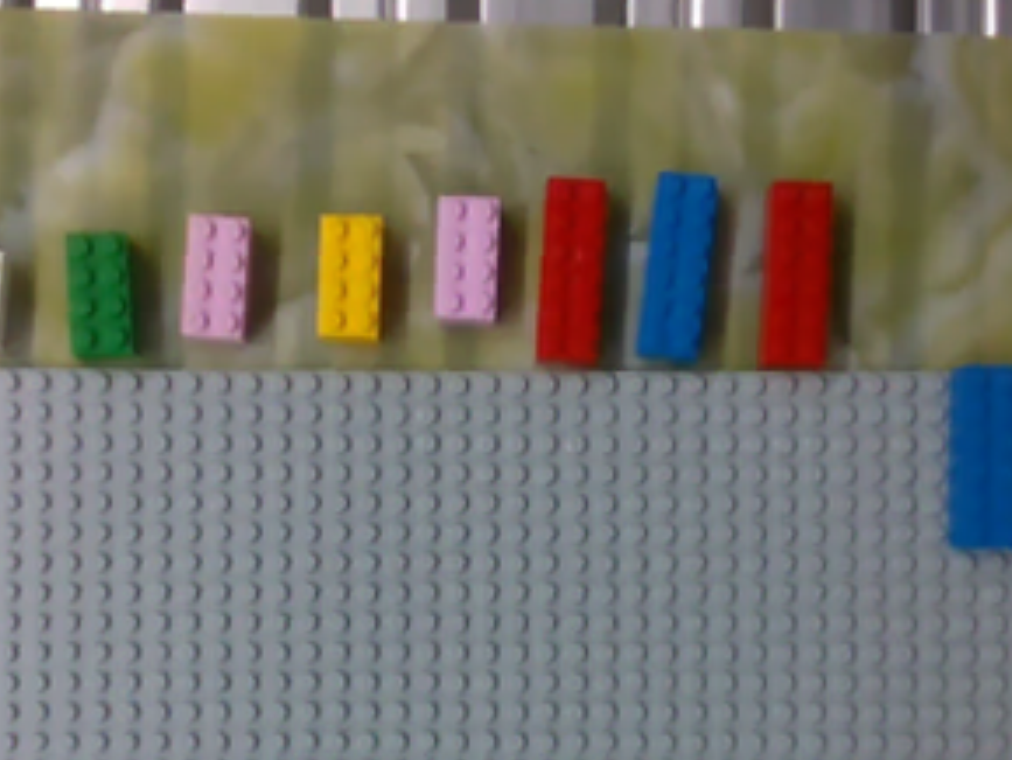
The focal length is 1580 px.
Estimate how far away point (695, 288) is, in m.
0.415
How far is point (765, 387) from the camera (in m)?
0.423
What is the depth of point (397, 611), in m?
0.421
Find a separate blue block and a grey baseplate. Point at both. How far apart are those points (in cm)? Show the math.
Separate blue block: at (985, 457), depth ≈ 41.4 cm
Grey baseplate: at (309, 747), depth ≈ 41.8 cm
Difference across the image ≈ 19.3 cm
Depth difference = 41.8 - 41.4 = 0.4 cm
Distance = √(difference across the image² + depth difference²) = √(19.3² + 0.4²) = 19.3 cm
